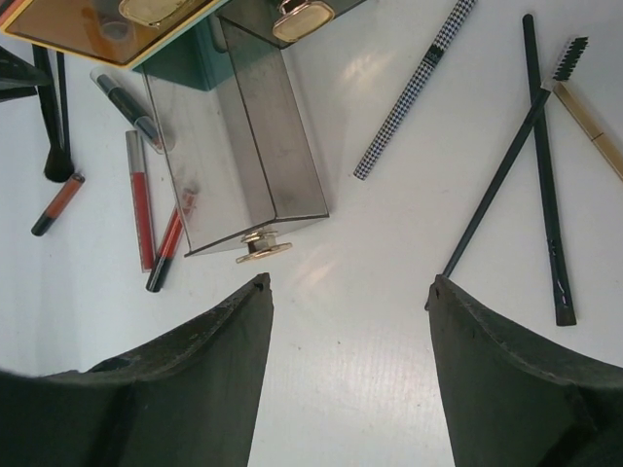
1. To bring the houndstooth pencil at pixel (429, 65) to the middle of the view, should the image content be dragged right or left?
left
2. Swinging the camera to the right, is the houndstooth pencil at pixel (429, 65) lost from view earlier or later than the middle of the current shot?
later
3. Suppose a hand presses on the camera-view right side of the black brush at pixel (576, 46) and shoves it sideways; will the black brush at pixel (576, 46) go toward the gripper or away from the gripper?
toward the gripper
